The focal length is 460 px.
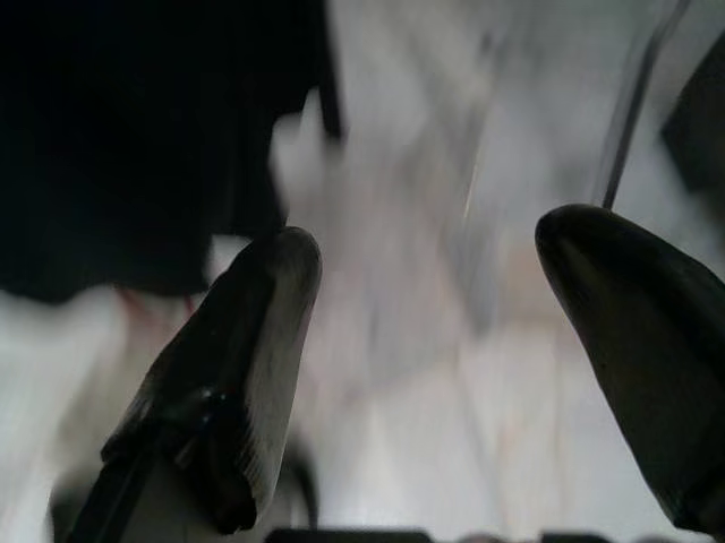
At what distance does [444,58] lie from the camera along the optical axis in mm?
795

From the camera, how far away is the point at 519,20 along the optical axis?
81.3 centimetres

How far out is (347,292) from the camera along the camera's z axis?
0.681m

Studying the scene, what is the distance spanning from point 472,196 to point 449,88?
197mm

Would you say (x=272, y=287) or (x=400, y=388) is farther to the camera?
(x=400, y=388)

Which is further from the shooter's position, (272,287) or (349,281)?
(349,281)

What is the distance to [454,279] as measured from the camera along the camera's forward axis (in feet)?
2.284

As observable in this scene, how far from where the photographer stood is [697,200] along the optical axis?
2.605 ft

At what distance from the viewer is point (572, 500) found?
0.619 metres

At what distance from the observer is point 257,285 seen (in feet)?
0.225

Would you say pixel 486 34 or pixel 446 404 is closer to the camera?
pixel 446 404

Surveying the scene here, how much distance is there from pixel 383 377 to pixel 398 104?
17.79 inches

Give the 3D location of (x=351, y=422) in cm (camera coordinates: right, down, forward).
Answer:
(-1.5, 21.1, 62.9)

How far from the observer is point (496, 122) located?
77.8 cm

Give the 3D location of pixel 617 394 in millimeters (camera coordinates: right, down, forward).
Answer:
(43, 21, 76)

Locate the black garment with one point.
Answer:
[147, 136]

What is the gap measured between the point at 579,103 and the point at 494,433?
57.1 centimetres

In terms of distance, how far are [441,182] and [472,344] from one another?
0.267 meters
